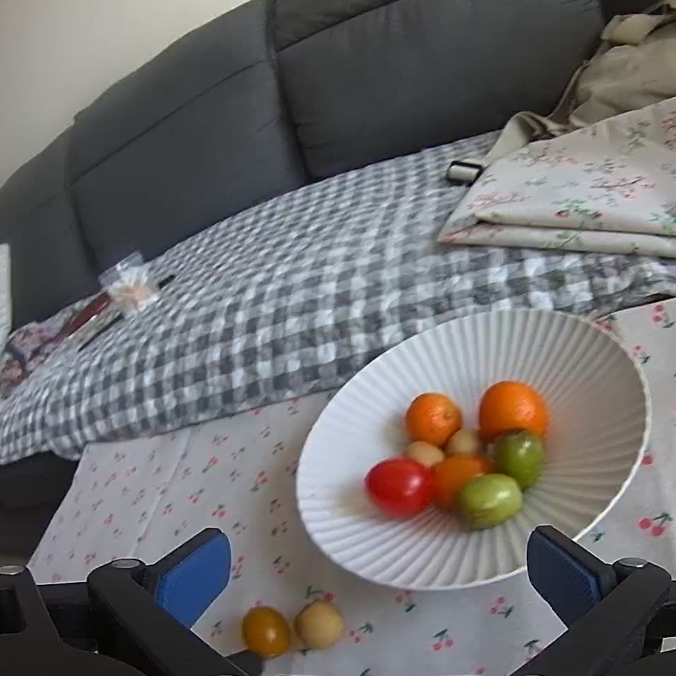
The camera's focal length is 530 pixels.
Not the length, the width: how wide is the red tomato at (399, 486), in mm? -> 39 millimeters or so.
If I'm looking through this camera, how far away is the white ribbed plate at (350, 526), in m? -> Around 0.298 meters.
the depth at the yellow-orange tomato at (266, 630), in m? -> 0.277 meters, roughly.
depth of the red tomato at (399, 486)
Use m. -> Estimated at 0.286 meters.
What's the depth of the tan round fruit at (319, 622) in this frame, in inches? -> Somewhere near 10.6 inches.
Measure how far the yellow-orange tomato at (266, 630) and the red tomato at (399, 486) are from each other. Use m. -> 0.113 meters or so.
